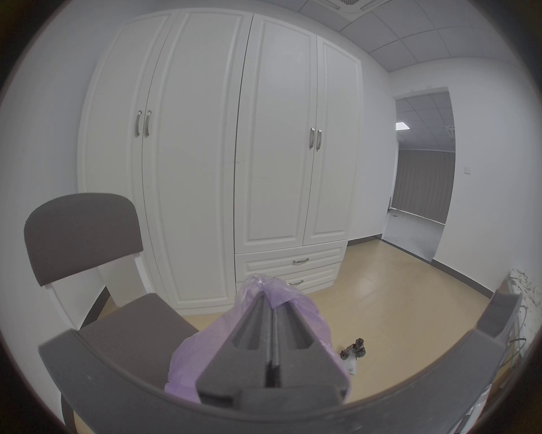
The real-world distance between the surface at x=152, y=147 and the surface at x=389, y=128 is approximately 2723 mm.
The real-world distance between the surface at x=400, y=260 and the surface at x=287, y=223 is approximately 1843 mm.
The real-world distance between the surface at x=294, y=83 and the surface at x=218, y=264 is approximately 996 mm.
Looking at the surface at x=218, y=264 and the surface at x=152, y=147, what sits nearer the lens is the surface at x=152, y=147.
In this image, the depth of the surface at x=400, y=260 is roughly 1477 mm.
